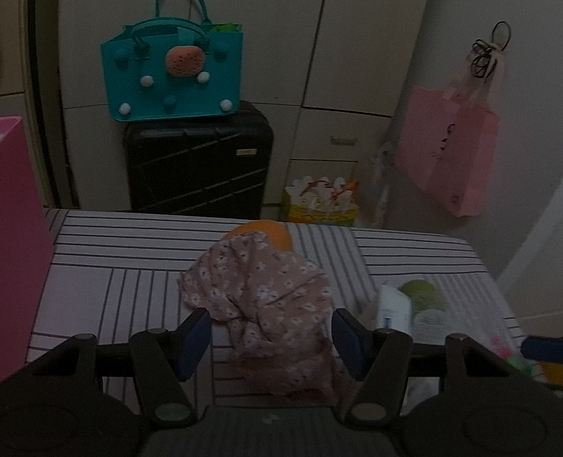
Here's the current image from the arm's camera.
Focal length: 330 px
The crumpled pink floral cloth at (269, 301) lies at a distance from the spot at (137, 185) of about 676 millimetres.
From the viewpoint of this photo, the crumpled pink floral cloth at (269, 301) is 154 millimetres away.
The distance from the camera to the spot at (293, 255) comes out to 163 millimetres.
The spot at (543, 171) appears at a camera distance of 535 millimetres.
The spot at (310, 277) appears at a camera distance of 164 millimetres.
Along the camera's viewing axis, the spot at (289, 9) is 753 millimetres out.
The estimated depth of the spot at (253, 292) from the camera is 155 millimetres.
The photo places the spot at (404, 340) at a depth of 96 millimetres.
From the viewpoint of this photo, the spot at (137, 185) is 728 millimetres away.
